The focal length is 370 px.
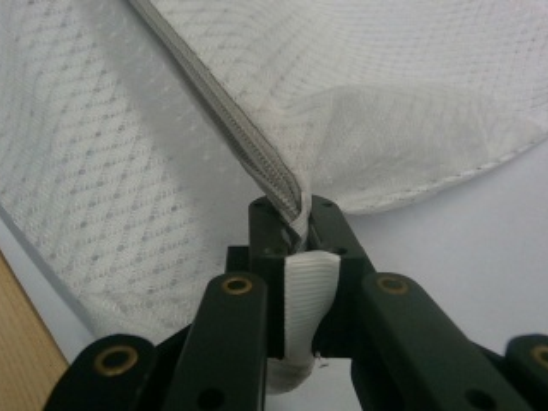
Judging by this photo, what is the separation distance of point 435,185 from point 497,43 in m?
0.101

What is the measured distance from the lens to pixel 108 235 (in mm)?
117

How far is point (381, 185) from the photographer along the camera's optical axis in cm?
15.6

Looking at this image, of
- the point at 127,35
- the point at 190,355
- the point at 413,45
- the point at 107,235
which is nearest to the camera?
the point at 190,355

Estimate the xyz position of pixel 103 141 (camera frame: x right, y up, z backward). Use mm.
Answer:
(-66, 25, -141)

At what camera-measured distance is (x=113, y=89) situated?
0.499 ft

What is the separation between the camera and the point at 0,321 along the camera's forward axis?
13.0cm

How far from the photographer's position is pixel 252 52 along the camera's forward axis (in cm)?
16.9

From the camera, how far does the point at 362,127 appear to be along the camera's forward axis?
6.33 inches

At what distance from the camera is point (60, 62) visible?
156 mm

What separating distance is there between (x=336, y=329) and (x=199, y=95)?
0.283 ft

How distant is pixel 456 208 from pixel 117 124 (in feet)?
0.471

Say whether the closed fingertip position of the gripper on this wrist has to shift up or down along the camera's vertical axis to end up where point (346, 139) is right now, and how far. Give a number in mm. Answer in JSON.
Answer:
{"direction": "up", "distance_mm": 34}

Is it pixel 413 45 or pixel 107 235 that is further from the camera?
pixel 413 45

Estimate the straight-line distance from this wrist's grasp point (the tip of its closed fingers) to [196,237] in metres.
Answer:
0.034

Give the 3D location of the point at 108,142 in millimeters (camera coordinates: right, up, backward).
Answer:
(-64, 24, -141)

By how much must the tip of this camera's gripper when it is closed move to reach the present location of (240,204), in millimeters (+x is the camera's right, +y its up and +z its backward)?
(-17, 7, -27)

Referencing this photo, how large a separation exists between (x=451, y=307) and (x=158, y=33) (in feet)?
0.501

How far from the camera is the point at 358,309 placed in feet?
0.244

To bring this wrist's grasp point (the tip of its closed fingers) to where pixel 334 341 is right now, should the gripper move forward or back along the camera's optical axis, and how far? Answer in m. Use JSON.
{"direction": "back", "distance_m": 0.031}

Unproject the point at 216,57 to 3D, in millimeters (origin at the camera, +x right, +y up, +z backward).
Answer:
(-25, 65, -162)

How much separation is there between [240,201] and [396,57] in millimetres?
118

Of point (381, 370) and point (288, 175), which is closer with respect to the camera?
point (381, 370)

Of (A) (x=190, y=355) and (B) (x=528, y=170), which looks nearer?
(A) (x=190, y=355)

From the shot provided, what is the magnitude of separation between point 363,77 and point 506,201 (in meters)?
0.085

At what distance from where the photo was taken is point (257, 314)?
0.209 ft

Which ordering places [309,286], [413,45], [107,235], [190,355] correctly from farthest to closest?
[413,45] > [107,235] > [309,286] > [190,355]
